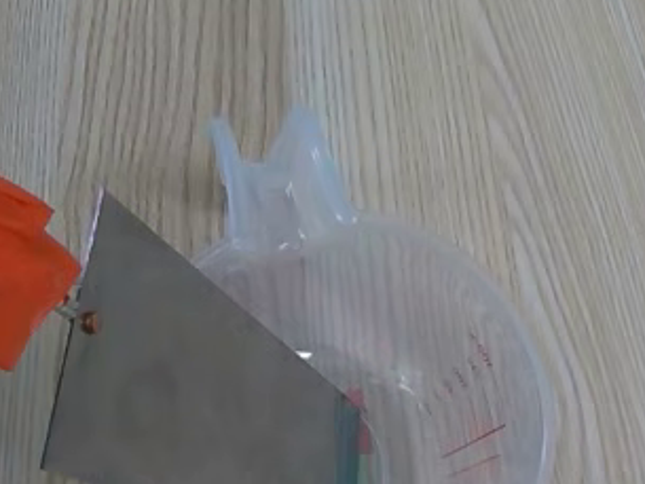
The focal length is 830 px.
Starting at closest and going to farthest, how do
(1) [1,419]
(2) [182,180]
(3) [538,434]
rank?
(3) [538,434] < (1) [1,419] < (2) [182,180]

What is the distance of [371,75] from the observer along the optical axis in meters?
0.32

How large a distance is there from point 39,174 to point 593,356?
7.80 inches

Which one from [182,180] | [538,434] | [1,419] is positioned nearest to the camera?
[538,434]

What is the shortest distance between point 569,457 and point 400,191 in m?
0.11

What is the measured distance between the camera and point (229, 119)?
305 mm

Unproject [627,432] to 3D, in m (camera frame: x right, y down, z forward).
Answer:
(0.101, 0.063, 0.270)

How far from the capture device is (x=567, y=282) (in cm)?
29.0

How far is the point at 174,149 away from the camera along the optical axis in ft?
0.98

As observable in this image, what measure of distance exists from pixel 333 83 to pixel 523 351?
15.1 centimetres

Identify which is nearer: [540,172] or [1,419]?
[1,419]

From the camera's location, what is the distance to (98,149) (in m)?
0.30

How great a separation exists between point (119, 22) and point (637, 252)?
213mm

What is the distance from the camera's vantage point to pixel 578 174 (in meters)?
0.31

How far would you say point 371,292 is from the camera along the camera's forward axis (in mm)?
246

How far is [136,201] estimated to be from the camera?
289 millimetres

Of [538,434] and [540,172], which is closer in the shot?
[538,434]

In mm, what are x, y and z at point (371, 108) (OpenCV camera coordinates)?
(19, -51, 312)

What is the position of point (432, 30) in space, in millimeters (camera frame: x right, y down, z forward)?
(45, -86, 329)

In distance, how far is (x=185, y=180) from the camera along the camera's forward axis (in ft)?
0.96

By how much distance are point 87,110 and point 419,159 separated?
4.73 inches

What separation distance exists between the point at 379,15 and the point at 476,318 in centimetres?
16.8
